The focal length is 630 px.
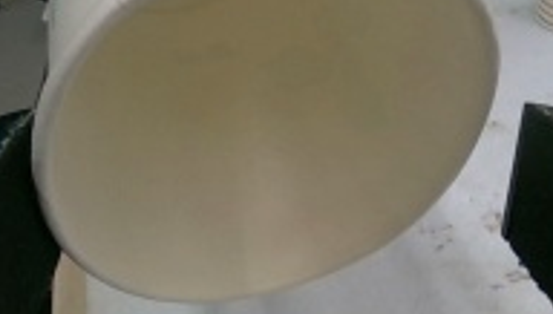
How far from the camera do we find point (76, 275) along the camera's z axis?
0.841 ft

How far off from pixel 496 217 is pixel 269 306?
0.105 m

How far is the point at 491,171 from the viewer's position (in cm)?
29.4

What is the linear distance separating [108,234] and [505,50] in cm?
34.2

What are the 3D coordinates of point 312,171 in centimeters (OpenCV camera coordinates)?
(0.7, 0.3, 12.5)

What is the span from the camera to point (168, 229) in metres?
0.118

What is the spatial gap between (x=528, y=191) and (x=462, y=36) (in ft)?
0.104

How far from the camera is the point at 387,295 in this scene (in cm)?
23.8

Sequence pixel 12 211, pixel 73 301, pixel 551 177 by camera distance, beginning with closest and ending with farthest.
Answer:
pixel 12 211
pixel 551 177
pixel 73 301

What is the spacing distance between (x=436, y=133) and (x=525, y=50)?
1.010ft

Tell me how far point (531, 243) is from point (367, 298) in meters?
0.130

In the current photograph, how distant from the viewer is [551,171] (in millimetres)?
106

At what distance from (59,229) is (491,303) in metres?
0.184

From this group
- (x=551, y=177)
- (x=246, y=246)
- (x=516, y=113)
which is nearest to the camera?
(x=551, y=177)

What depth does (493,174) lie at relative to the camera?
0.293 m

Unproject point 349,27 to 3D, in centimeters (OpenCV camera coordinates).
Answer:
(1.3, -2.2, 11.0)

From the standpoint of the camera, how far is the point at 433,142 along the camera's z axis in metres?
0.117

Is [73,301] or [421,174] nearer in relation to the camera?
[421,174]

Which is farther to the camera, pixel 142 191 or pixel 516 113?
pixel 516 113

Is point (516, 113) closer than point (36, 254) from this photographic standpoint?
No

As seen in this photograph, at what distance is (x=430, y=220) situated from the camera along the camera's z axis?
0.886ft

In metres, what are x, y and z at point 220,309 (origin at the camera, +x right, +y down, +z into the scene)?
(-0.022, 0.058, 0.236)

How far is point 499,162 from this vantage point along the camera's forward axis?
300 mm
